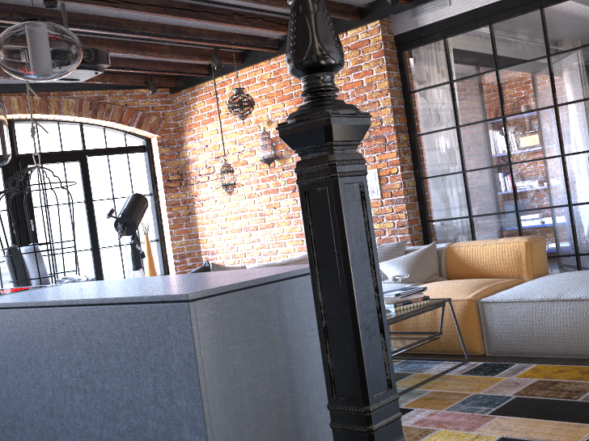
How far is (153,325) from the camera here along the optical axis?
2.06 m

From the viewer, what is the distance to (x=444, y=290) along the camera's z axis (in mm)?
4695

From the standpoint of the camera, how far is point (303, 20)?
195 cm

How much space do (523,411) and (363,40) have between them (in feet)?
12.7

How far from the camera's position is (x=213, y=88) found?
24.9 ft

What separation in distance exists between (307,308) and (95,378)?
0.70 m

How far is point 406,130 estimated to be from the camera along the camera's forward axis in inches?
242

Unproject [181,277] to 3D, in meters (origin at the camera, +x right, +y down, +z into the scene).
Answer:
(-0.42, 0.21, 2.72)

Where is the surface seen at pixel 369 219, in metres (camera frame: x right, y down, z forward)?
(0.21, 0.00, 2.00)

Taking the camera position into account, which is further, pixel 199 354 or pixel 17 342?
pixel 17 342

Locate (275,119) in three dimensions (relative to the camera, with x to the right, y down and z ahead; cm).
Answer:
(-18, -99, 700)

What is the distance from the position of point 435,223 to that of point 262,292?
416cm

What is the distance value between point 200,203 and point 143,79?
1.44 metres

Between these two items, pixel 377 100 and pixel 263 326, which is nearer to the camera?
pixel 263 326

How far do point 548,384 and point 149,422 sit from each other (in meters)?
2.21

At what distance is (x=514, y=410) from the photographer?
3.19 m

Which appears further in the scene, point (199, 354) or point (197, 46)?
point (197, 46)

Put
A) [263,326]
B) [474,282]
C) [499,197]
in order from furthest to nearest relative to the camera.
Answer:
1. [499,197]
2. [474,282]
3. [263,326]

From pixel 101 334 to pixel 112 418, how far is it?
10.3 inches

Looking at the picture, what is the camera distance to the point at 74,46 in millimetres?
3105

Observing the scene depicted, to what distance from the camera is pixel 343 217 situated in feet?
6.30

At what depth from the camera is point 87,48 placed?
4.79m

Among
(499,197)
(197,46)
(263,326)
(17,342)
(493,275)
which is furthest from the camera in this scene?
(197,46)
